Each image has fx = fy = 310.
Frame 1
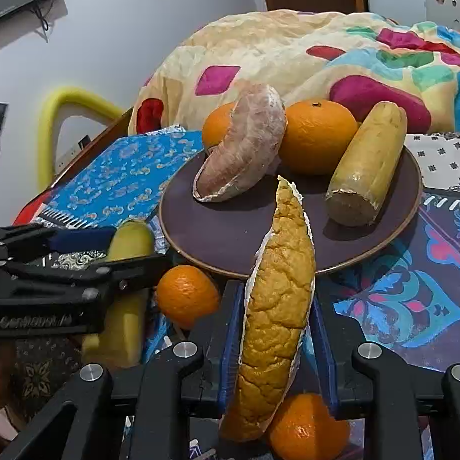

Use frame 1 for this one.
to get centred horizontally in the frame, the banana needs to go left.
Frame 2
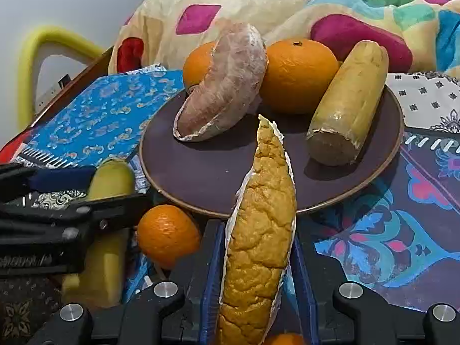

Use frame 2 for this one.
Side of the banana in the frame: right.
